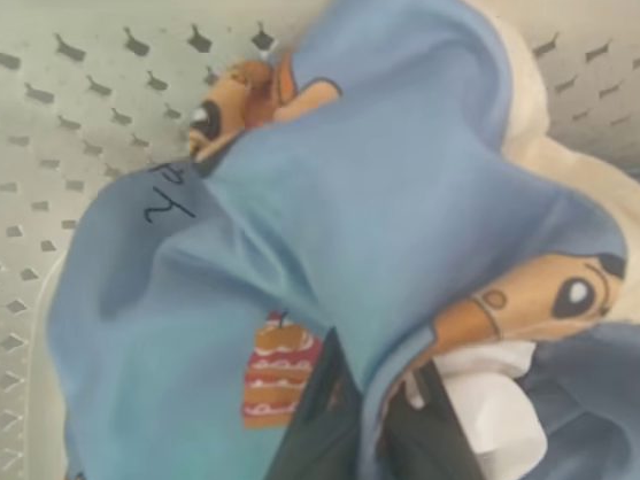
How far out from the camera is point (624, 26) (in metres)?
0.105

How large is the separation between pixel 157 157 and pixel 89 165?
0.62 inches

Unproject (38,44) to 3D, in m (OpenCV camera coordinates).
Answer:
(-0.046, -0.033, 0.100)

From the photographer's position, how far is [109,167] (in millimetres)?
143

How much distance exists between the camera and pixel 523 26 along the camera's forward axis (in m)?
0.105

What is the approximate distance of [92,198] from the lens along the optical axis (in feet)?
0.505

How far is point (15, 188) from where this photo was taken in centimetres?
13.7

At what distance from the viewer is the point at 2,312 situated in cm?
15.7

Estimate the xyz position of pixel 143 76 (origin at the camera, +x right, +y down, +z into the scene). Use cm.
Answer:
(-3.3, -3.1, 11.2)

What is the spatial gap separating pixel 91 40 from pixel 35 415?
11.4 centimetres

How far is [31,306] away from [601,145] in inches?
6.42

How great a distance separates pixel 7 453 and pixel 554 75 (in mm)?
167

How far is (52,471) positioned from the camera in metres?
0.176

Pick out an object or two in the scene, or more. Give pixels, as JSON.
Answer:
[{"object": "clothes", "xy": [393, 213]}]

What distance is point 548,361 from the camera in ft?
0.505
